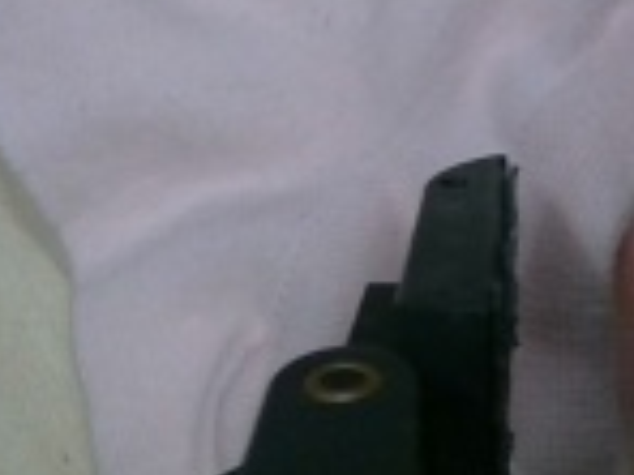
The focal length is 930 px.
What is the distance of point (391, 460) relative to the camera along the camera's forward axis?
6.3 cm

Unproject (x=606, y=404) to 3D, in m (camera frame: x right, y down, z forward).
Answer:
(0.031, 0.018, 0.098)

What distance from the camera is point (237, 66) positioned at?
0.13 m

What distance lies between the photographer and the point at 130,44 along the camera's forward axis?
0.464ft

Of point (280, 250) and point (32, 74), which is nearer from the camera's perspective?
point (280, 250)

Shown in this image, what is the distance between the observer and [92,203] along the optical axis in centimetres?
13.5

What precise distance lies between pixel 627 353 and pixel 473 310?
3.8 centimetres

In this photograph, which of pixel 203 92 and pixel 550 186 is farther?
pixel 203 92

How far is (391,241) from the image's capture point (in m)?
0.12

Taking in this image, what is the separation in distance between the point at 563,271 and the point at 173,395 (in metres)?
0.05

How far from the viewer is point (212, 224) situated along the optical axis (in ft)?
0.40

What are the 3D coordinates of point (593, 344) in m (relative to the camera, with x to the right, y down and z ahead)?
(0.031, 0.012, 0.101)

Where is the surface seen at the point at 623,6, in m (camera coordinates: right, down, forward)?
(0.041, -0.031, 0.119)

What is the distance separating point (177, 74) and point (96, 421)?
47 mm

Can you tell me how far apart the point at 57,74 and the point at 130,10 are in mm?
14

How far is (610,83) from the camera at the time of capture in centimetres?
11.3

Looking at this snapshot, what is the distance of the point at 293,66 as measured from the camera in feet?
0.43

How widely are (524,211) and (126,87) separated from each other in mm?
59

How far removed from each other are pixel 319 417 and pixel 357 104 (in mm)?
66

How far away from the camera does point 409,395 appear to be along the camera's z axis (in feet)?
0.23
